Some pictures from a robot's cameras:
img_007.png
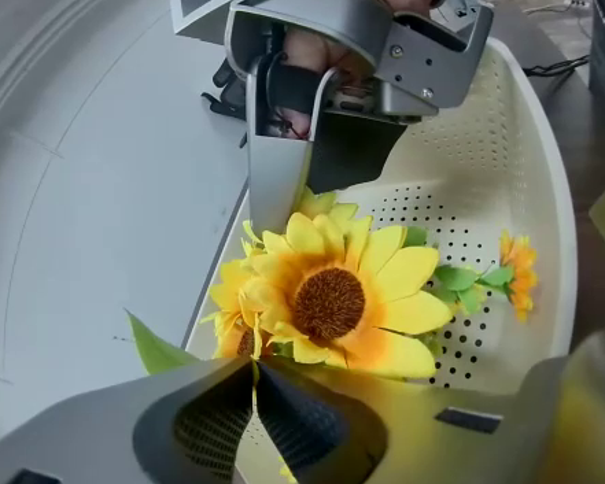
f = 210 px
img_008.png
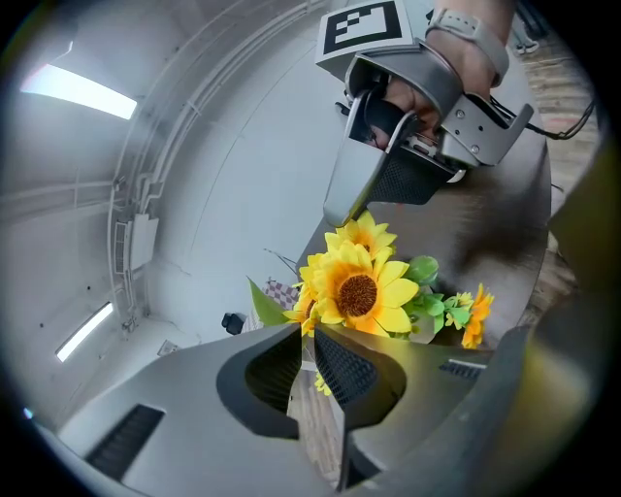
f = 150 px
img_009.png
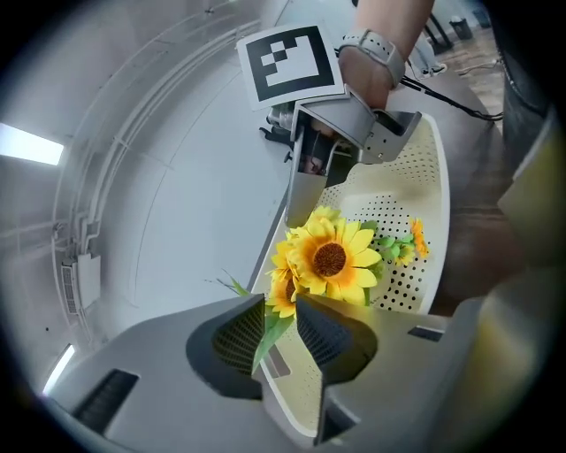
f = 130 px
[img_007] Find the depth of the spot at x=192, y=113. 166 cm
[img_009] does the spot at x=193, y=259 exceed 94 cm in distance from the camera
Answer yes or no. yes
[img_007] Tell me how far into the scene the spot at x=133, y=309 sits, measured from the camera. 150 cm
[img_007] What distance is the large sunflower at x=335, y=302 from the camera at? 13 cm
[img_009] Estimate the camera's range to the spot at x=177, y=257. 169 cm
